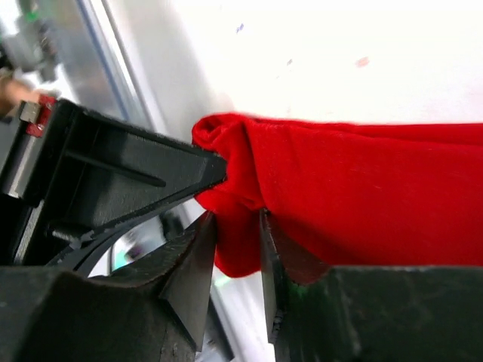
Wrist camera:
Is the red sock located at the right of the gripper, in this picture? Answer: yes
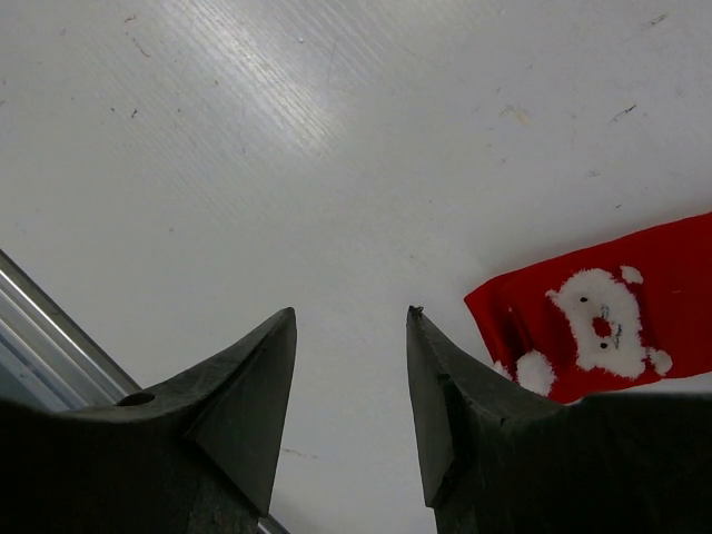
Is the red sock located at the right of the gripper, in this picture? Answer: yes
